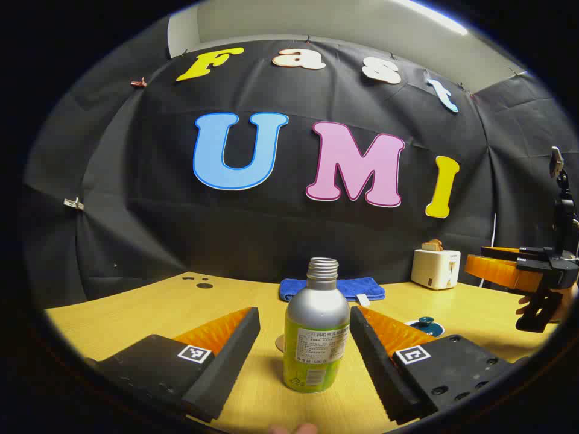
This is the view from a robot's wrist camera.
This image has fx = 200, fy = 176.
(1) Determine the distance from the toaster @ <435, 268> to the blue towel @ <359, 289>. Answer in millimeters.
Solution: 307 mm
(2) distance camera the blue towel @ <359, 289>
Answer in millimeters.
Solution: 519 mm
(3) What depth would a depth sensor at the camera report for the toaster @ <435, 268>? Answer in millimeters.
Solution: 514 mm
